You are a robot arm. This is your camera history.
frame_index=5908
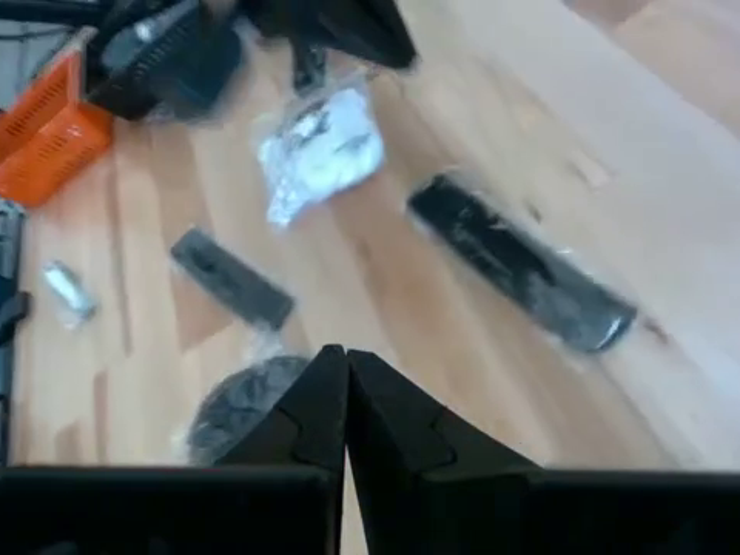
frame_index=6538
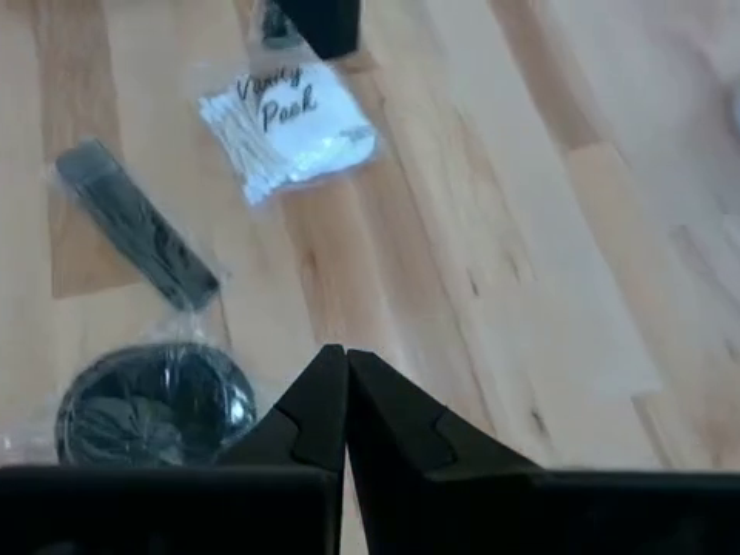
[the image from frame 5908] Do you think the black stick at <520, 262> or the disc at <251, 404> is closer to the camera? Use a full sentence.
When the black stick at <520, 262> and the disc at <251, 404> are compared by distance to the camera, the closer is the black stick.
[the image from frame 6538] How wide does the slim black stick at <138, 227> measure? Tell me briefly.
The slim black stick at <138, 227> is roughly 1.2 inches across.
